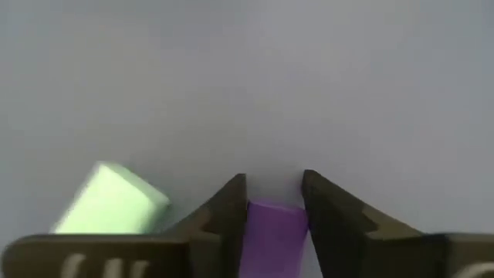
If the image were rotated 180 degrees, which side of the pale green block at 112,208 would the small purple block at 272,231 be on, left or right? Return JSON. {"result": "left"}
If the arm picks up the pale green block at 112,208 and sets it down on the small purple block at 272,231, is its sideways motion in the image rightward? Return JSON. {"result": "yes"}
